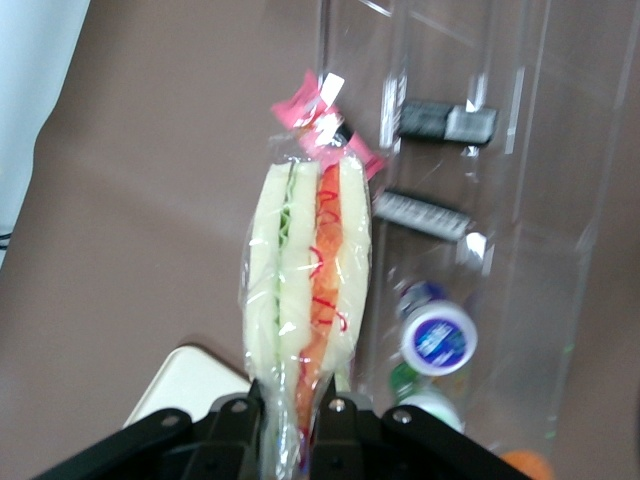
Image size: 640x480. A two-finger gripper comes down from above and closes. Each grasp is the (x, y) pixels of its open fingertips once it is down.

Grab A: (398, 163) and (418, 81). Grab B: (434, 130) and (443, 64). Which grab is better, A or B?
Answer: A

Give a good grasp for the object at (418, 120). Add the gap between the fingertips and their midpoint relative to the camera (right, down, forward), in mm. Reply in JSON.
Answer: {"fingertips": [[433, 159], [444, 95]], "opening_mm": 52, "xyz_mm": [96, -95, 323]}

